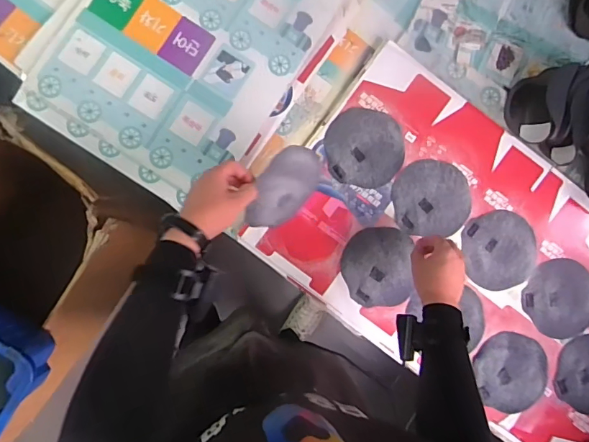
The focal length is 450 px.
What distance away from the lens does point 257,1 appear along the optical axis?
854 millimetres

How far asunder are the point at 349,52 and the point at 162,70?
1.153 ft

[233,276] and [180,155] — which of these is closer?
[180,155]

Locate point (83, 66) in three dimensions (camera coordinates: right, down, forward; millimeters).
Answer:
(-381, -279, 839)

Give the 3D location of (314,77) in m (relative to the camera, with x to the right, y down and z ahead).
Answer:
(0.039, -0.274, 0.863)

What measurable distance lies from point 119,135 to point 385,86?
50.0cm

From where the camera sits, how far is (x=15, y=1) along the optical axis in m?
0.852

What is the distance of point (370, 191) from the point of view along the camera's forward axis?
859 millimetres

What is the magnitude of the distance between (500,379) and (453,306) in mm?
293

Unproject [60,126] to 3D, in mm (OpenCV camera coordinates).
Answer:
(-425, -172, 846)

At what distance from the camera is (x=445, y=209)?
0.859m

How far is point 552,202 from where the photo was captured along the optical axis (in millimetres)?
893

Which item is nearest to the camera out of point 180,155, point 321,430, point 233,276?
point 321,430

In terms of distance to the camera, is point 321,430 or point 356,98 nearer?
point 321,430

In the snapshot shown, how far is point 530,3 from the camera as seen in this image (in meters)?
0.907

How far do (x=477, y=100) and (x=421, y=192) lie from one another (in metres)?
0.228

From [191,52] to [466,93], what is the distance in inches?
21.35

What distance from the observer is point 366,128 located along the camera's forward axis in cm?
86.1

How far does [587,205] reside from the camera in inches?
34.63

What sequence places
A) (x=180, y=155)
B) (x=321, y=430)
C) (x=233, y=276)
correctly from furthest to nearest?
1. (x=233, y=276)
2. (x=180, y=155)
3. (x=321, y=430)

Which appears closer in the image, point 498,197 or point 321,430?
point 321,430

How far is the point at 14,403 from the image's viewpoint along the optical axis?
0.847 m

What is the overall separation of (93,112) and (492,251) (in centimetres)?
79.9
